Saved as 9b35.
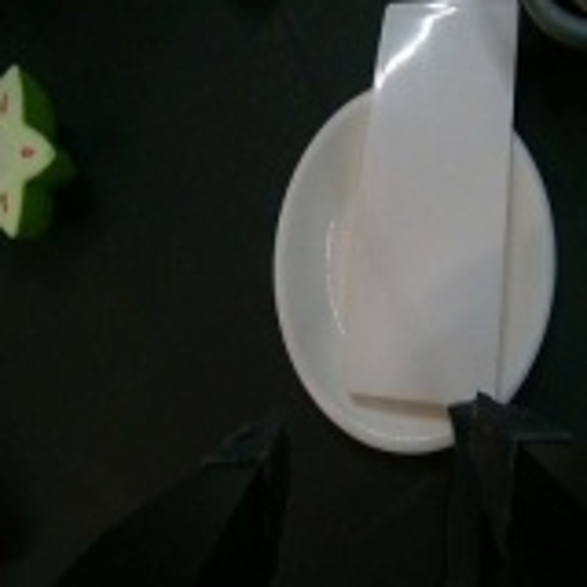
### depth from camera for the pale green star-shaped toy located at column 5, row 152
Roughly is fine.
9 inches

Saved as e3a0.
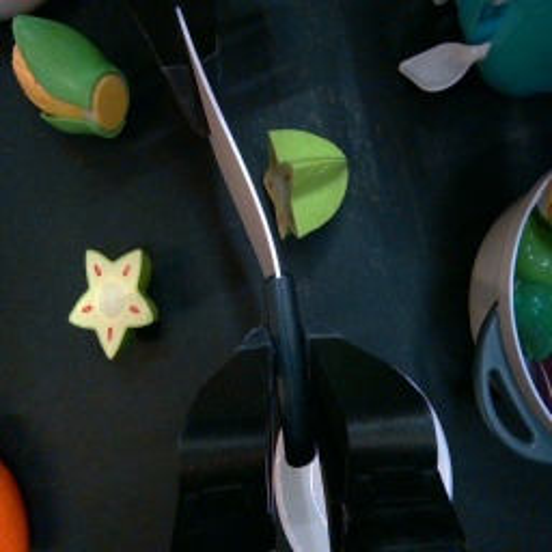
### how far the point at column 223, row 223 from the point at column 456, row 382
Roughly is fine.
6 inches

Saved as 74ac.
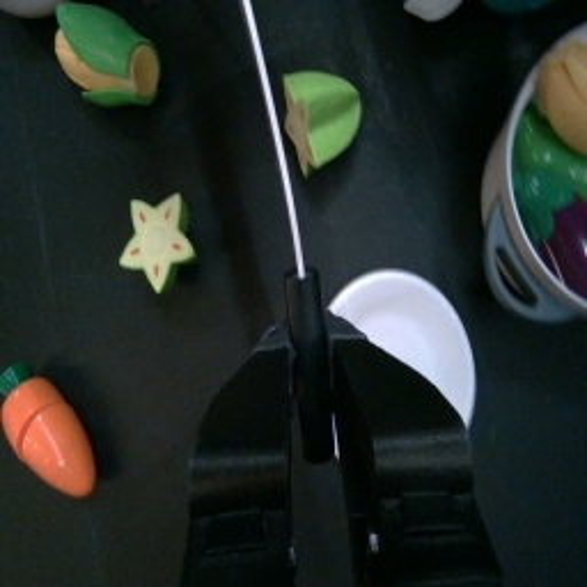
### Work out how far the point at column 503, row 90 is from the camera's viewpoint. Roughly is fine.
9 inches

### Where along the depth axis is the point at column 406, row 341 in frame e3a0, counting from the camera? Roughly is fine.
8 inches

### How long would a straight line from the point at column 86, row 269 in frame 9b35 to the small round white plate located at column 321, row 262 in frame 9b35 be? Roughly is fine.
4 inches

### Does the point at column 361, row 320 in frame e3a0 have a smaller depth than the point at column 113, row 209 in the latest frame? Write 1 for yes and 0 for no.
1

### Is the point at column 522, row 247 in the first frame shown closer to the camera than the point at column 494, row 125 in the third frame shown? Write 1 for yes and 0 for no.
1

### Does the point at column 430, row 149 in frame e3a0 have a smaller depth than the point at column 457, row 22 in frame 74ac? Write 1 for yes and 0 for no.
1

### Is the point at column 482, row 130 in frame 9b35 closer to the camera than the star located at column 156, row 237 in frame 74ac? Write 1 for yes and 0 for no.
1

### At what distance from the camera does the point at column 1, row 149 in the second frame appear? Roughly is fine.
9 inches

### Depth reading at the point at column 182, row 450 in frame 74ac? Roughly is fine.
9 inches

